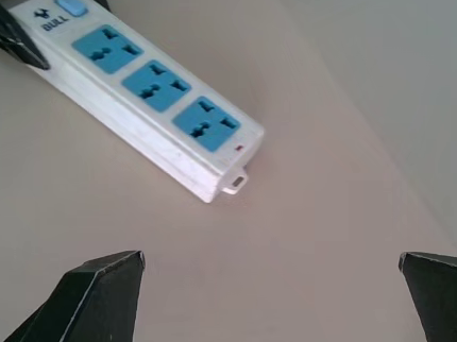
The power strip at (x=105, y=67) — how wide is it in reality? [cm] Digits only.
6.4
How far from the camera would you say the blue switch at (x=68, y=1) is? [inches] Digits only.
11.2
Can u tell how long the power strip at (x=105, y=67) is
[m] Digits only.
0.182
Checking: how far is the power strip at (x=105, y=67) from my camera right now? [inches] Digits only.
10.6
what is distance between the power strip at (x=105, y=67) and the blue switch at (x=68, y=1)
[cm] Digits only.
6.0
